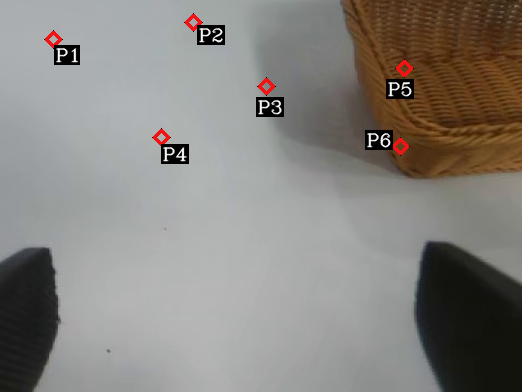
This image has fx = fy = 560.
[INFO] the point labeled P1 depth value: 53.5 centimetres
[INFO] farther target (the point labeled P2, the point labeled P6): the point labeled P2
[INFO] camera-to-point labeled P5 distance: 53.2 centimetres
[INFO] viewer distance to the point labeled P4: 47.6 centimetres
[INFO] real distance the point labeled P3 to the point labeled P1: 21.1 centimetres
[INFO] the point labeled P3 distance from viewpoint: 52.1 centimetres
